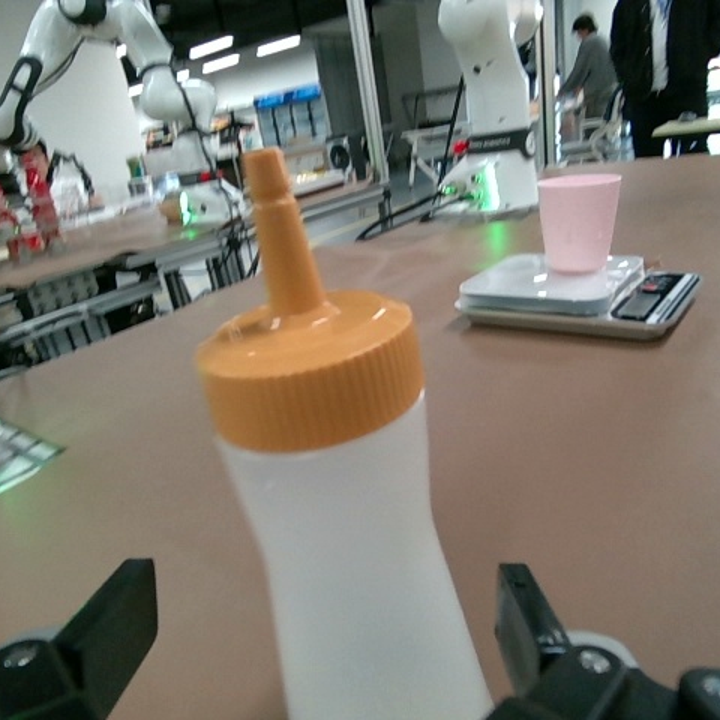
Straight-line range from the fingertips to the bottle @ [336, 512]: 24 mm.
